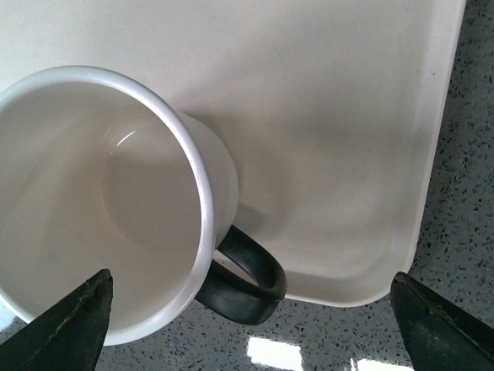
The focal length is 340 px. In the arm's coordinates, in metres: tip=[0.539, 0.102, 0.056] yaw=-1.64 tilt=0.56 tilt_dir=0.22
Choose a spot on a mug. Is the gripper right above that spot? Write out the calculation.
Mug: at (161, 205)
Going straight down, the gripper lands at: (262, 254)
Gap right in the image ≈ -0.061 m
Gap up in the image ≈ 0.022 m
Image right, in the arm's axes = (cos(yaw), sin(yaw)) = (cos(-1.64), sin(-1.64)) = (-0.069, -0.998)
Image up, in the arm's axes = (-sin(yaw), cos(yaw)) = (0.998, -0.069)
Move = gap right × image right + gap up × image up = -0.061 × (-0.069, -0.998) + 0.022 × (0.998, -0.069) = (0.026, 0.059) m
Goal = tip + move = (0.539, 0.102) + (0.026, 0.059) = (0.565, 0.161) m
Length of the move = √(0.026² + 0.059²) = 0.064 m
Lined up (within 0.02 m)? 0.064 ≥ 0.02, so no
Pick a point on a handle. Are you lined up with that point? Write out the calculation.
Handle: at (242, 302)
Going straight down, the gripper lands at: (262, 254)
Gap right in the image ≈ -0.004 m
Gap up in the image ≈ -0.012 m
Image right, in the arm's axes = (cos(yaw), sin(yaw)) = (cos(-1.64), sin(-1.64)) = (-0.069, -0.998)
Image up, in the arm's axes = (-sin(yaw), cos(yaw)) = (0.998, -0.069)
Move = gap right × image right + gap up × image up = -0.004 × (-0.069, -0.998) + (-0.012) × (0.998, -0.069) = (-0.012, 0.005) m
Goal = tip + move = (0.539, 0.102) + (-0.012, 0.005) = (0.527, 0.107) m
Length of the move = √((-0.012)² + 0.005²) = 0.013 m
Lined up (within 0.02 m)? 0.013 < 0.02, so yes
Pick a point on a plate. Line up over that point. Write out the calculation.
Plate: at (320, 92)
Going straight down, the gripper lands at: (262, 254)
Gap right in the image ≈ 0.028 m
Gap up in the image ≈ 0.082 m
Image right, in the arm's axes = (cos(yaw), sin(yaw)) = (cos(-1.64), sin(-1.64)) = (-0.069, -0.998)
Image up, in the arm's axes = (-sin(yaw), cos(yaw)) = (0.998, -0.069)
Move = gap right × image right + gap up × image up = 0.028 × (-0.069, -0.998) + 0.082 × (0.998, -0.069) = (0.080, -0.034) m
Goal = tip + move = (0.539, 0.102) + (0.080, -0.034) = (0.619, 0.068) m
Length of the move = √(0.080² + (-0.034)²) = 0.087 m
Lined up before the move (within 0.02 m)? 0.087 ≥ 0.02, so no
